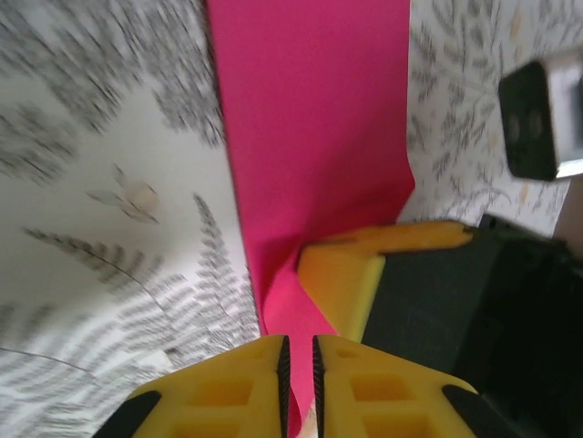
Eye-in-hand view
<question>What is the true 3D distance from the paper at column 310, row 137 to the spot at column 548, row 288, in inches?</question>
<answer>3.7 inches</answer>
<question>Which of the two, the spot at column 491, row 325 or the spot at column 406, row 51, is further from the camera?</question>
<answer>the spot at column 406, row 51</answer>
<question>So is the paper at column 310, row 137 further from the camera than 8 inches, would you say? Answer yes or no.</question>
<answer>no</answer>
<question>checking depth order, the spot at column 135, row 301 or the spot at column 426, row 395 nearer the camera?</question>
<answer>the spot at column 426, row 395</answer>
